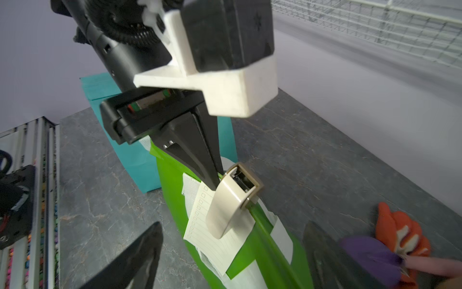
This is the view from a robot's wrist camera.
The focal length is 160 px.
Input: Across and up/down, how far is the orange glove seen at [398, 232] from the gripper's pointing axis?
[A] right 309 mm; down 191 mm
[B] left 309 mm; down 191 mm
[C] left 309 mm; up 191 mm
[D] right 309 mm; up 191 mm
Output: [A] right 309 mm; down 191 mm
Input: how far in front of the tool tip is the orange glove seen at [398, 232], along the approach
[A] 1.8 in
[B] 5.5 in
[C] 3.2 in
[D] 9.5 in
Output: [B] 5.5 in
